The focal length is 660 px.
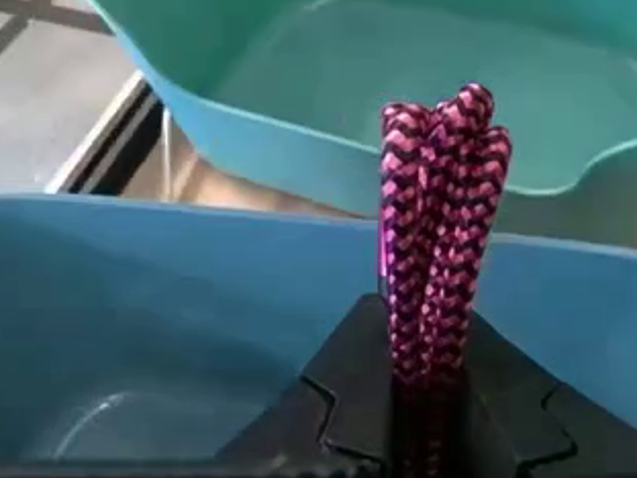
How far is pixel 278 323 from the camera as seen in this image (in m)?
0.234

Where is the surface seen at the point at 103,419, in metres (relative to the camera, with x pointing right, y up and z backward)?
(-0.092, -0.077, -0.289)

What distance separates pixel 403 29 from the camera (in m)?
0.403

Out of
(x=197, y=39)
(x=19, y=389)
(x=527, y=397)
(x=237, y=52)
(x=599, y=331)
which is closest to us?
(x=527, y=397)

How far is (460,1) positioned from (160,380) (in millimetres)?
271

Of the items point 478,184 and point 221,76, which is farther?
point 221,76

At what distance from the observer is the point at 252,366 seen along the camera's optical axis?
0.263 m

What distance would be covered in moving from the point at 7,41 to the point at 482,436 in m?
2.122

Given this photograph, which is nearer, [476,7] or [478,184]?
[478,184]

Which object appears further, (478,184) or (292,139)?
(292,139)

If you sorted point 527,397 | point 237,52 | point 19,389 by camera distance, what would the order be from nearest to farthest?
point 527,397 → point 19,389 → point 237,52

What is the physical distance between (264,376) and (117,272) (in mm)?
74

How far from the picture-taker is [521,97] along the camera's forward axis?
360 millimetres

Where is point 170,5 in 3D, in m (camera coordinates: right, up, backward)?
(-0.074, 0.118, -0.334)

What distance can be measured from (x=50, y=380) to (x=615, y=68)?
1.063 ft

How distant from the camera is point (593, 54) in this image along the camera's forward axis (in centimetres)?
36.5

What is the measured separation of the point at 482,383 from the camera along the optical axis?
7.4 centimetres

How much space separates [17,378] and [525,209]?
0.205 metres

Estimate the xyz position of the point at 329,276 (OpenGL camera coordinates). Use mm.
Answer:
(4, -12, -206)

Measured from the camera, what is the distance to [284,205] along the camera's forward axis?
1.097 ft

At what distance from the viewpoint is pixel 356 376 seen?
0.250 ft

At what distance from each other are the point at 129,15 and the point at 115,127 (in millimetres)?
83

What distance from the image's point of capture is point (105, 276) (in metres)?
0.231
